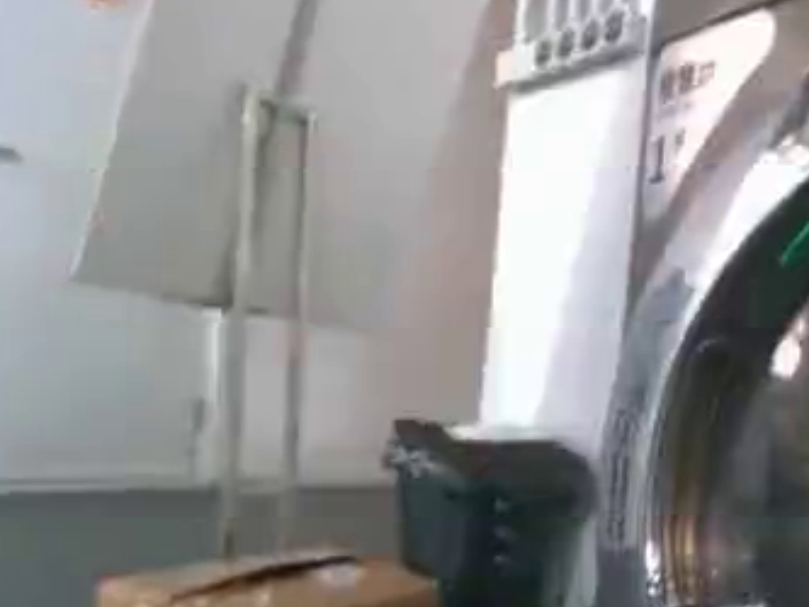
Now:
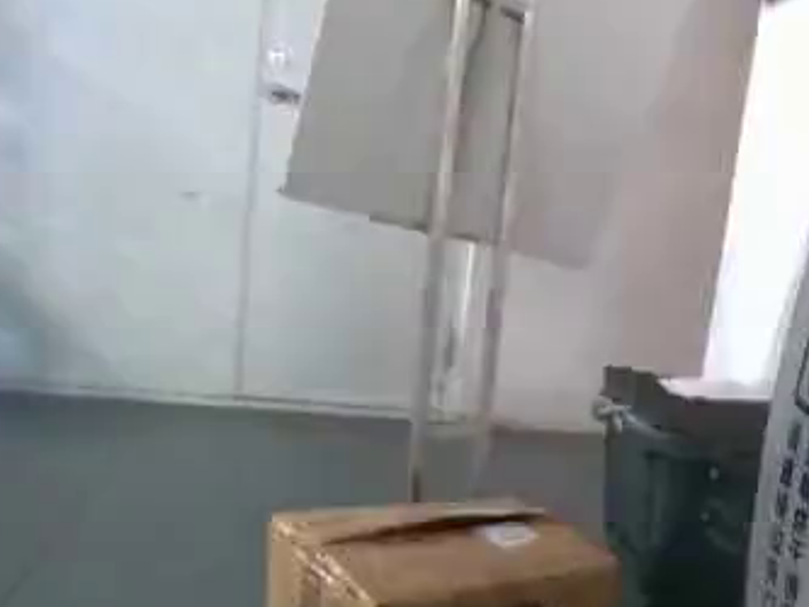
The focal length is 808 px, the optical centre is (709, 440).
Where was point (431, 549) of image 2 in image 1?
[271, 593]
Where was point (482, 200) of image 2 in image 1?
[277, 278]
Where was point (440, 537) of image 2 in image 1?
[277, 582]
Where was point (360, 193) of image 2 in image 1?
[155, 276]
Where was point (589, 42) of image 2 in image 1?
[367, 136]
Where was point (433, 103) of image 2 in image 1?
[224, 192]
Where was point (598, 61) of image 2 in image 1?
[377, 152]
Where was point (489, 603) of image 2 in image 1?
out of view
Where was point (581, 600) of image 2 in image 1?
out of view
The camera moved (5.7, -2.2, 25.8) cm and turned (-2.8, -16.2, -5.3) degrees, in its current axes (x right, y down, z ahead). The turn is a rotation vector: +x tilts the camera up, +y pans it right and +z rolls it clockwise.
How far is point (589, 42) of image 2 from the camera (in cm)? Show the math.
Match in image 1: (367, 136)
Lens distortion: small
With the camera's turn undone = (367, 136) rotated by (2.8, 16.2, 5.3) degrees = (638, 94)
Parallax in y = 94 − 42 = 52 px
Pixels from centre = 94 − 440 = -346 px
Depth = (focal length × move down − pixels from centre × move ahead) ÷ parallax = (808 × (-2.2) − (-346) × 25.8) ÷ 52 = (-1777.6 − (-8926.8)) ÷ 52 = 7149.2 ÷ 52 = 137.5 cm
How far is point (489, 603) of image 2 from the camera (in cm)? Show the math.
Match in image 1: out of view, so can't triangulate
Depth by eye ≈ 95.0 cm
